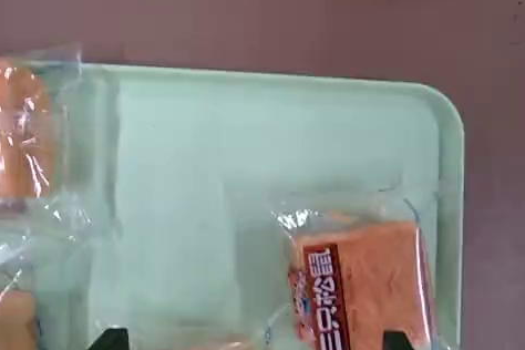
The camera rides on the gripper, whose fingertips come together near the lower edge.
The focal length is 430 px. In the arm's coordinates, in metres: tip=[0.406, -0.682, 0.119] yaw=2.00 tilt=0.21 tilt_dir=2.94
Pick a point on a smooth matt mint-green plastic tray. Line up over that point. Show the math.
Smooth matt mint-green plastic tray: at (210, 142)
Where the gripper would land: (248, 284)
Error right in the image: about -0.024 m
Error up in the image: about 0.090 m
Image right, in the arm's axes = (cos(yaw), sin(yaw)) = (cos(2.00), sin(2.00)) = (-0.416, 0.909)
Image up, in the arm's axes = (-sin(yaw), cos(yaw)) = (-0.909, -0.416)
Move = error right * image right + error up * image up = -0.024 * (-0.416, 0.909) + 0.090 * (-0.909, -0.416) = (-0.072, -0.059) m
Target = tip + move = (0.406, -0.682) + (-0.072, -0.059) = (0.334, -0.741) m
Distance to move = sqrt((-0.072)^2 + (-0.059)^2) = 0.093 m
Lined up to begin with (within 0.02 m)? 0.093 >= 0.02, so no
